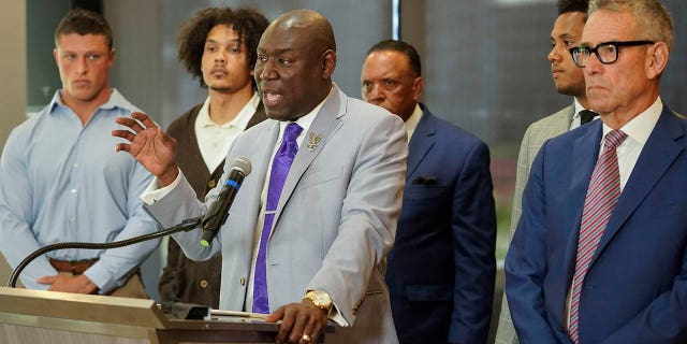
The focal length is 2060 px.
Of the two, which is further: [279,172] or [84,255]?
[84,255]

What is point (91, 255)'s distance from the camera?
365 inches

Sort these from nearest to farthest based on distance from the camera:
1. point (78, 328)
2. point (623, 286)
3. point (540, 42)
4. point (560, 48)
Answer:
point (78, 328), point (623, 286), point (560, 48), point (540, 42)

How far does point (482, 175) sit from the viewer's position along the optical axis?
28.8 ft

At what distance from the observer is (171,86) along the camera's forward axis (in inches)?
527

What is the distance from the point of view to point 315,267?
596cm

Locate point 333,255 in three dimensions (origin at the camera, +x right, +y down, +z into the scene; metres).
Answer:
(-0.03, 0.22, 5.55)

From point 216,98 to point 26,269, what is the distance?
1190 millimetres

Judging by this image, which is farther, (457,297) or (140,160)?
(457,297)

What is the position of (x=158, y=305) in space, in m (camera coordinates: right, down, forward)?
(-0.43, 0.31, 4.75)

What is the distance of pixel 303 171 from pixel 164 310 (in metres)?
1.26

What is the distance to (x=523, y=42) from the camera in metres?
10.8

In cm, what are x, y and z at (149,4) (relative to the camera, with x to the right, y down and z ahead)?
(-126, -108, 1335)

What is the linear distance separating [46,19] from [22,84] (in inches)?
79.9

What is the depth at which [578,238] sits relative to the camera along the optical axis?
6046 millimetres

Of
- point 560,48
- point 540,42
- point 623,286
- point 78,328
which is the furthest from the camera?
point 540,42

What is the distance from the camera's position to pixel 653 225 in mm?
5817

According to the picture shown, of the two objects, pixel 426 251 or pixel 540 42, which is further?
pixel 540 42

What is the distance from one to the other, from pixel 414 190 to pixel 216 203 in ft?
10.9

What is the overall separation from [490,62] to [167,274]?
255 centimetres

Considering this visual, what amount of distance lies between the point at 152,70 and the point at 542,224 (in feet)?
24.2

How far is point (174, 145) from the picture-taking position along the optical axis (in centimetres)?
609

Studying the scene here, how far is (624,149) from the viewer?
6.12m
